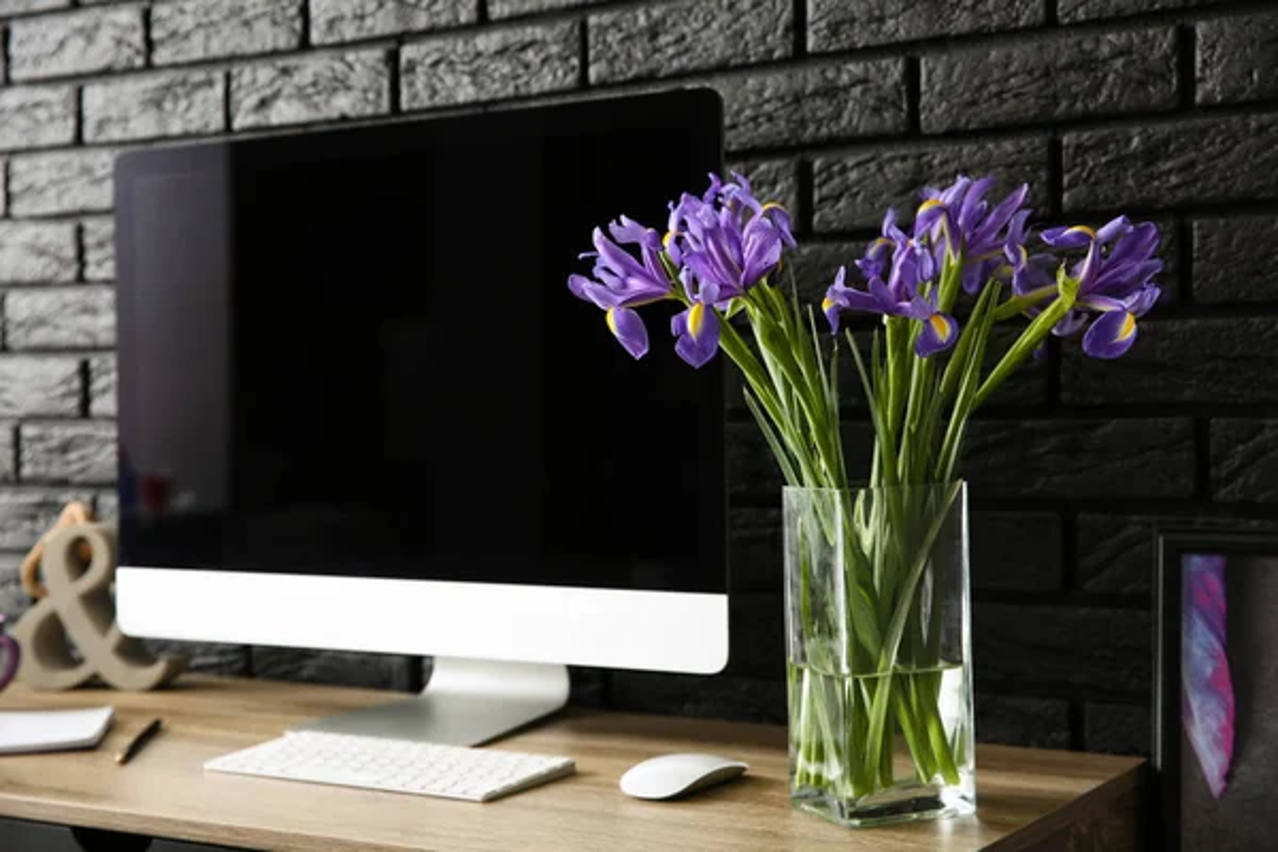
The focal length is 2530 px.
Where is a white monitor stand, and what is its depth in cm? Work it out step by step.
Position in the image: (461, 703)
Opposite edges: (297, 729), (567, 682)
Size in the image = √((567 - 297)² + (729 - 682)²) = 274 px
Actual size ≈ 20.4 cm
Distance = focal length × actual size / size in the image = 2530 × 20.4 / 274 = 188.4 cm
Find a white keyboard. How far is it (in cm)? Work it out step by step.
Position in the image: (392, 765)
Opposite edges: (209, 761), (567, 774)
Size in the image = √((567 - 209)² + (774 - 761)²) = 358 px
Actual size ≈ 24.0 cm
Distance = focal length × actual size / size in the image = 2530 × 24.0 / 358 = 169.6 cm
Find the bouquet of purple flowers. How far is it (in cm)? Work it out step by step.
Position in the image: (906, 410)
Opposite edges: (863, 797), (889, 214)
Size in the image = √((889 - 863)² + (797 - 214)²) = 584 px
Actual size ≈ 36.2 cm
Distance = focal length × actual size / size in the image = 2530 × 36.2 / 584 = 156.8 cm
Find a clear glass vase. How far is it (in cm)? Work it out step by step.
Position in the image: (878, 652)
Opposite edges: (874, 490), (887, 818)
Size in the image = √((887 - 874)² + (818 - 490)²) = 328 px
Actual size ≈ 20.3 cm
Distance = focal length × actual size / size in the image = 2530 × 20.3 / 328 = 156.6 cm
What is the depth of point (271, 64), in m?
2.135
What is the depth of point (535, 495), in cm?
178.2
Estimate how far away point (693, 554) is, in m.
1.718
